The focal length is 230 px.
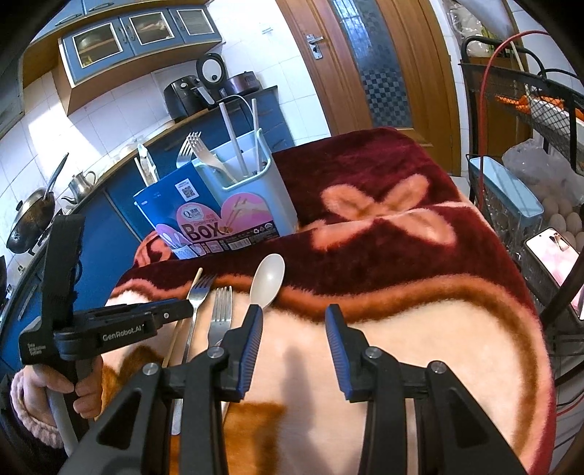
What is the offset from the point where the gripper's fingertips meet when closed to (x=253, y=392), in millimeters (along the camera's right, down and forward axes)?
(-28, 59, 2)

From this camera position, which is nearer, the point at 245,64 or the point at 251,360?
the point at 251,360

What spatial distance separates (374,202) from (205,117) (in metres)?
0.96

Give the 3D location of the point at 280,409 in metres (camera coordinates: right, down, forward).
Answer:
(-0.008, 0.099, 0.118)

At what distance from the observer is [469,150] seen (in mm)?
923

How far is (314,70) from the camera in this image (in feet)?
3.34

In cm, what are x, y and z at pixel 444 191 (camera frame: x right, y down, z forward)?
(18.1, -7.4, 21.5)

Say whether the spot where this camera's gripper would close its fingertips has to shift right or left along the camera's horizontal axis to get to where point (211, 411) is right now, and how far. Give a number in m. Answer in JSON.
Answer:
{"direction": "left", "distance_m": 0.025}

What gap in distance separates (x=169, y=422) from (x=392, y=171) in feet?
1.06

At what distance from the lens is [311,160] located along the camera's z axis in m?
0.38

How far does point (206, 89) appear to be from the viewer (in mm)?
933

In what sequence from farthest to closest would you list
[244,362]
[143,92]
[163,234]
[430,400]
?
[143,92], [163,234], [244,362], [430,400]

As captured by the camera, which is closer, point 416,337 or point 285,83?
point 416,337

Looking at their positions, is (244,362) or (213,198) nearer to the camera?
(244,362)

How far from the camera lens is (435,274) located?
144mm

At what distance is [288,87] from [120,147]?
112.0 cm

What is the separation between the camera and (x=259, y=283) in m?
0.19

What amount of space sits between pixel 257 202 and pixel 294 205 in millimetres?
84

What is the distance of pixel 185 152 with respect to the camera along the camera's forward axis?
0.840 feet

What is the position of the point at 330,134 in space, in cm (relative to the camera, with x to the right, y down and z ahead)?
(24.9, -79.4, 132.7)

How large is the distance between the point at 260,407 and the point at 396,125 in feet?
4.84

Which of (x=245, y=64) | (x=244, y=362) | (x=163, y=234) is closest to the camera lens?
(x=244, y=362)

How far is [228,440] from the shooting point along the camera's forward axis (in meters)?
0.11

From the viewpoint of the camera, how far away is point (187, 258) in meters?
0.30

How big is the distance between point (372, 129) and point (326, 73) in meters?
1.00

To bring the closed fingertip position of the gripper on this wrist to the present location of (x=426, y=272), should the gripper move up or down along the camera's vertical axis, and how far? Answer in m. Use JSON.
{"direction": "up", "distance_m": 0.022}

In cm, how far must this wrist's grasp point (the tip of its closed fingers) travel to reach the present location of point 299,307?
4.3
